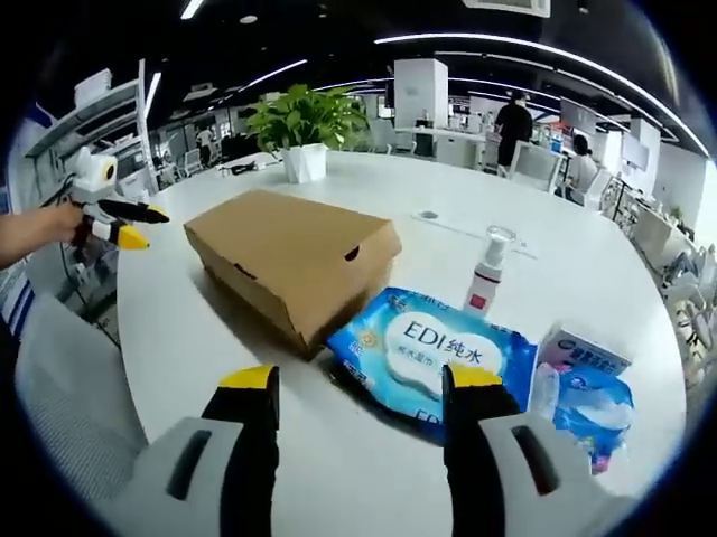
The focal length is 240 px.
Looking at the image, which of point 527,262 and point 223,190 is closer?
point 527,262

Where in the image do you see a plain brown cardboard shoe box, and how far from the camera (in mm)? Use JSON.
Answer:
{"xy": [294, 262], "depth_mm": 205}

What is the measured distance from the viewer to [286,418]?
6.71 inches

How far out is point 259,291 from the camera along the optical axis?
0.189 m

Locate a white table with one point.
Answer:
(583, 280)

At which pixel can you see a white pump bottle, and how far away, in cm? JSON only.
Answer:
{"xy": [486, 272], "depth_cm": 18.7}

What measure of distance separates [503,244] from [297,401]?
0.229m

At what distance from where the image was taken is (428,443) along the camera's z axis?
0.484 feet

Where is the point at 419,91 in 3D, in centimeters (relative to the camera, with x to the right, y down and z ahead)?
(134.6, -391.9, 415.4)

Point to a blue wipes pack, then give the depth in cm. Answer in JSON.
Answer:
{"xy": [431, 356], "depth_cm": 18.1}

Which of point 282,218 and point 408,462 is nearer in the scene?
point 408,462

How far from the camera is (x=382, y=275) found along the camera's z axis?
0.908ft

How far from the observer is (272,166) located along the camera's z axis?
1030mm

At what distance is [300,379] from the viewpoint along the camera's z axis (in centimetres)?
20.5

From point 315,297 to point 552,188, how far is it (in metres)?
2.206

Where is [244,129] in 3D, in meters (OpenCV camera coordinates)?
(-3.216, -3.786, 5.240)

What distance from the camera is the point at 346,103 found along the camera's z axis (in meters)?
0.630

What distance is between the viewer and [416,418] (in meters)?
0.148

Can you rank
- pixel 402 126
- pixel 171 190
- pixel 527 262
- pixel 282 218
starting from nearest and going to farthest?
pixel 282 218 < pixel 527 262 < pixel 171 190 < pixel 402 126

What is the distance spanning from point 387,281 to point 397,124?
18.720 ft

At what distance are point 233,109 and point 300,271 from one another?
23.872 feet
